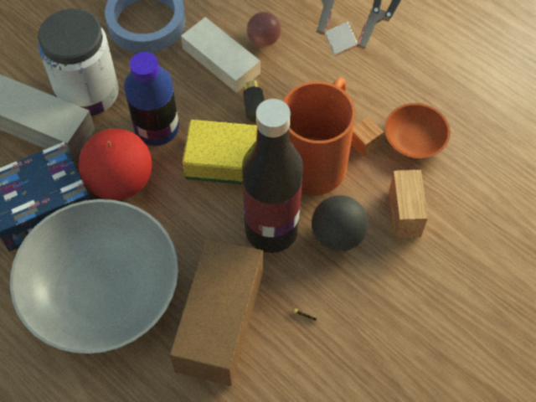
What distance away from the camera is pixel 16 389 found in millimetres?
898

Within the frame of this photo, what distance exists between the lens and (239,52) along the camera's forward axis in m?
1.070

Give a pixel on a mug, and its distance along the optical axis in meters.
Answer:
[322, 121], 1.005 meters

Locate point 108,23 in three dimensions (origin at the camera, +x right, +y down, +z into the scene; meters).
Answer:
(-0.198, -0.221, 1.092)

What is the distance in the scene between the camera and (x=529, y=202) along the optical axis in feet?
3.288

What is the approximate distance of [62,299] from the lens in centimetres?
93.9

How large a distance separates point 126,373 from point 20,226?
19.5 cm

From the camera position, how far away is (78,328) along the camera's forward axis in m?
0.922

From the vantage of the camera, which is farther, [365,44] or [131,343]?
[365,44]

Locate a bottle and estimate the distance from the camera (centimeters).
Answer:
[272, 181], 84.0 centimeters

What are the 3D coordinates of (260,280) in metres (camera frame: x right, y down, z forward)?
(-0.009, 0.086, 0.949)

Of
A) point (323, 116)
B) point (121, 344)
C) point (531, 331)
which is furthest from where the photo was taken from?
point (323, 116)

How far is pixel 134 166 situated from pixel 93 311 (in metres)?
0.161

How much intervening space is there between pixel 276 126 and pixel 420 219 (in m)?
0.243

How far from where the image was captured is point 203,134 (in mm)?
1001

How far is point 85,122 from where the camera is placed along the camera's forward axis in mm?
1014

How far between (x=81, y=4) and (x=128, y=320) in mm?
443

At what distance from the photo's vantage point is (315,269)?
962mm

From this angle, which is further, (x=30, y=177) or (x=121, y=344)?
(x=30, y=177)
